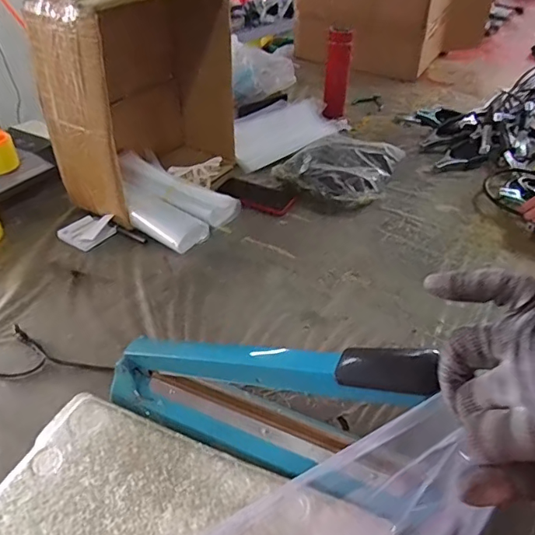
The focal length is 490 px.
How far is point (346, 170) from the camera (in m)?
1.082
